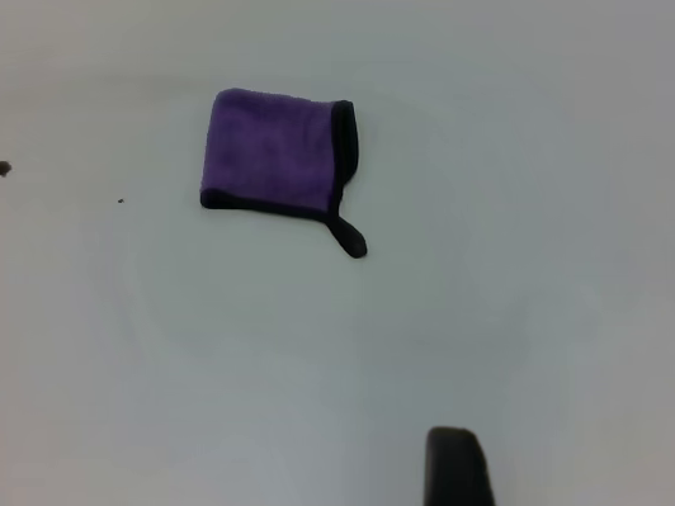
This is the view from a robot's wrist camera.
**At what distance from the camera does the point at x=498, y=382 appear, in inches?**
20.5 in.

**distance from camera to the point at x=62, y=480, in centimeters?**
47.4 cm.

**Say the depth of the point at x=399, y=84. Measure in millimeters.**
679 mm.

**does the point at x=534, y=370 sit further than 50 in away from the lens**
No.

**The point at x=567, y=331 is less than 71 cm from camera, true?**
Yes.

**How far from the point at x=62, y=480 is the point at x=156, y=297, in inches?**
5.4 in.

